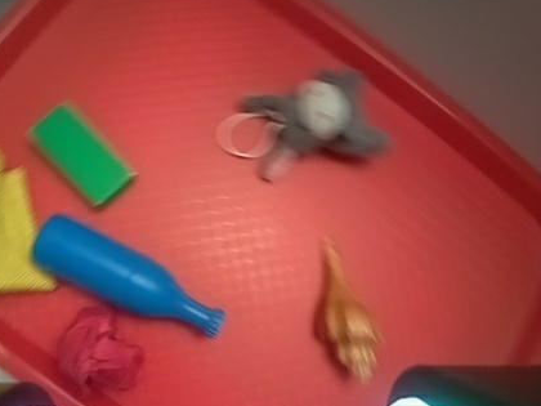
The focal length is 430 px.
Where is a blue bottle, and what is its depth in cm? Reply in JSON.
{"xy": [117, 273], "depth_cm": 25.4}
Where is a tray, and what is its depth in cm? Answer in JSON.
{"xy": [438, 199], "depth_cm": 31.7}
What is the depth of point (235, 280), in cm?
28.9
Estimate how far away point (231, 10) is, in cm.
31.1
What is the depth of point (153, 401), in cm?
27.3
